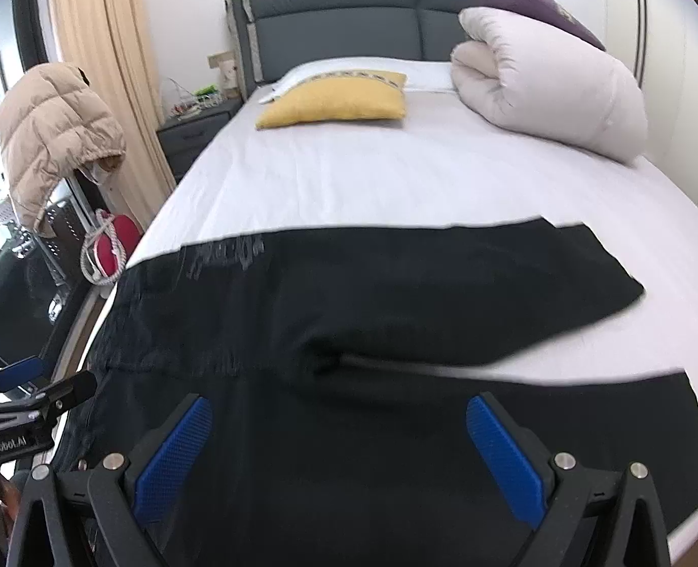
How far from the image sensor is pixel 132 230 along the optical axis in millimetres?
1154

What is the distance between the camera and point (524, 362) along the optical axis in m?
0.261

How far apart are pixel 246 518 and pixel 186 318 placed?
8.53 inches

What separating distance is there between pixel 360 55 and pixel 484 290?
170.3cm

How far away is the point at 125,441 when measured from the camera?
20.0 centimetres

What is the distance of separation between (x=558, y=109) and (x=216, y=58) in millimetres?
1836

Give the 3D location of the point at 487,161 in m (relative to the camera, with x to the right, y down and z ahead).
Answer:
(0.318, -0.281, 0.620)

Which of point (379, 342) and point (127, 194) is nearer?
point (379, 342)

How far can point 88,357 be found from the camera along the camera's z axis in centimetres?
26.4

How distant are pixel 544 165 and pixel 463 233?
1.560 feet

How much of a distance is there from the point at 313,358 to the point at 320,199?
1.085 feet

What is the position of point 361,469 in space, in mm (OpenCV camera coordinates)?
(10, 136, 198)

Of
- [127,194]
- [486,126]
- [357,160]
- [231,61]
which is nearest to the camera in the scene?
[357,160]

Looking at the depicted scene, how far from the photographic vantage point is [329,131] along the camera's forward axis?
2.461 feet

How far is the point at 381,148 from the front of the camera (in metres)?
0.658

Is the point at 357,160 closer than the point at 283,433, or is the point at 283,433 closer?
the point at 283,433

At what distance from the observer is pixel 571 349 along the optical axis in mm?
268

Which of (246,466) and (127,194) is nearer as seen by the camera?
(246,466)

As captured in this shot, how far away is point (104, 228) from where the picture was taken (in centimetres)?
100.6

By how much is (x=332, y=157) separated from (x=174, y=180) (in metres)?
1.352

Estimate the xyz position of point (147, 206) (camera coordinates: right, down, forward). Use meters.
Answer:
(-1.035, -0.414, 1.329)

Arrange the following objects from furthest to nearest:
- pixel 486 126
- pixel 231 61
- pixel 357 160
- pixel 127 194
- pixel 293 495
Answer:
pixel 231 61 → pixel 127 194 → pixel 486 126 → pixel 357 160 → pixel 293 495

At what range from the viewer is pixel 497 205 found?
498mm
